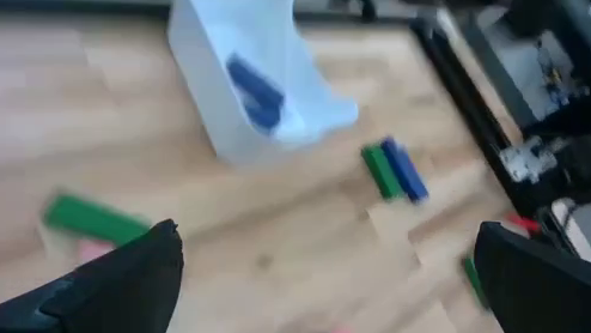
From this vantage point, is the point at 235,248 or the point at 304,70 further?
the point at 304,70

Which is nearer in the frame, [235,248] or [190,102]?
[235,248]

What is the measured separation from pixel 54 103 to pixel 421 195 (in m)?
0.422

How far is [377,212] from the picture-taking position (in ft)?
1.549

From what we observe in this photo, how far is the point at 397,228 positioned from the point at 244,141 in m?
0.239

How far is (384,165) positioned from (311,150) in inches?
4.04

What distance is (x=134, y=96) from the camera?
36.8 cm

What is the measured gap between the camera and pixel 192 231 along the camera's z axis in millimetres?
341

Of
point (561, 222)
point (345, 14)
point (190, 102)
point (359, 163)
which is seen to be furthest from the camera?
point (561, 222)

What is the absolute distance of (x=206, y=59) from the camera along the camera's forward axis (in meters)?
0.350

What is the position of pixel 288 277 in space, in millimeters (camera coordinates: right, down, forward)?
(-7, 106, 371)

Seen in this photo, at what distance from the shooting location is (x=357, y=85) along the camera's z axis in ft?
1.837

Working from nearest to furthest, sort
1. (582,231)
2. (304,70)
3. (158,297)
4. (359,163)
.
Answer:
(158,297) < (304,70) < (359,163) < (582,231)

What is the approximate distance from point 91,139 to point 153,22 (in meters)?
0.159

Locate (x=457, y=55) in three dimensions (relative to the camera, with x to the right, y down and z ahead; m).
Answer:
(0.309, -0.211, 0.740)

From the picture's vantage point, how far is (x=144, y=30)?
40.6 centimetres

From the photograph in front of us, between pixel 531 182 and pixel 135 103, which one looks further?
pixel 531 182

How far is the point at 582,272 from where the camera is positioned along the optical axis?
7.3 cm

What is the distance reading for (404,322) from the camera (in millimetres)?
421

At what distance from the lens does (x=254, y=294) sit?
0.346m

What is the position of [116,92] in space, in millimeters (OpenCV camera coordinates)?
(-167, -68, 360)

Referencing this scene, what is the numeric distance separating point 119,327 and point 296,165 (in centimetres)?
36.6

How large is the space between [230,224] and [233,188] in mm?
38
